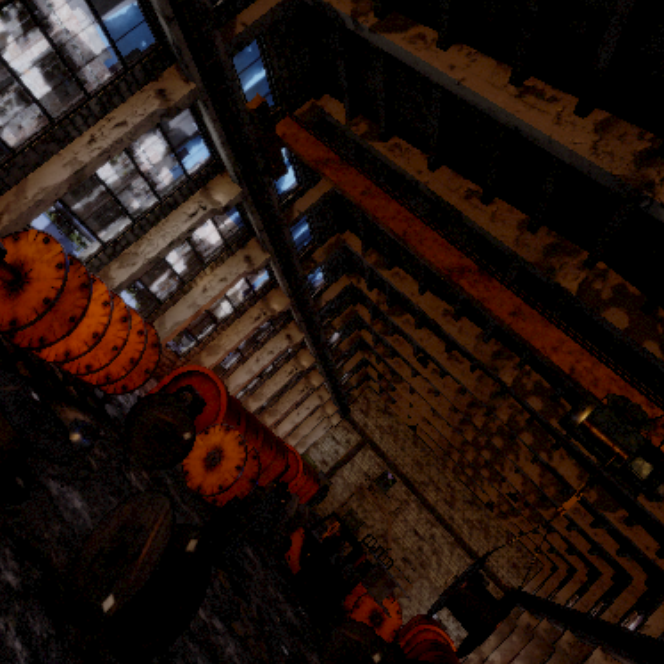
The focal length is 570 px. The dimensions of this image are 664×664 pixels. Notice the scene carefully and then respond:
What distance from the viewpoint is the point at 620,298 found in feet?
47.0

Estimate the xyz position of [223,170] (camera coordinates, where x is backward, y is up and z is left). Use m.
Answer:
(-16.53, 4.96, 3.32)

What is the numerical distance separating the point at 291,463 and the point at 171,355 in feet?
44.5

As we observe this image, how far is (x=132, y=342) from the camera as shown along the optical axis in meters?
12.5

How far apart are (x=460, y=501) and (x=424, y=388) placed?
14.9 m

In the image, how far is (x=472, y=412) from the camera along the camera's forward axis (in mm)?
31755

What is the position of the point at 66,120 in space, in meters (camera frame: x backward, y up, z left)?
(-11.29, 4.65, 5.85)

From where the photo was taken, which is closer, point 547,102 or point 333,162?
point 547,102

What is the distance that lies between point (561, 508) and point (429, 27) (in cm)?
986

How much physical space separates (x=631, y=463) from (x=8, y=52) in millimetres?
32389

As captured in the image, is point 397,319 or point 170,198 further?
point 397,319

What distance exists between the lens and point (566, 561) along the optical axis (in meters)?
41.3

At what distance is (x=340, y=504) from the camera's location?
1858 inches

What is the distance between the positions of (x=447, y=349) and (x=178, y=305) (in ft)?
43.0

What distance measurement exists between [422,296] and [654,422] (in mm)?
12554

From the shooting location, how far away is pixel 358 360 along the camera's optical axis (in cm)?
4241

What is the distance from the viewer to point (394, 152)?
52.9ft

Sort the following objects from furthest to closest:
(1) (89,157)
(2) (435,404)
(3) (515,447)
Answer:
(2) (435,404) → (3) (515,447) → (1) (89,157)

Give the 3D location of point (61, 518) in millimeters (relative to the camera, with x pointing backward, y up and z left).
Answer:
(-7862, -2519, 3741)

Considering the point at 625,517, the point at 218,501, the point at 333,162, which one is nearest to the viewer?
the point at 333,162

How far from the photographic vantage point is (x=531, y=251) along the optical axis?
14.9 m

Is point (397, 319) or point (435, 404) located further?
point (435, 404)

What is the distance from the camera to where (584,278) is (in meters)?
14.5
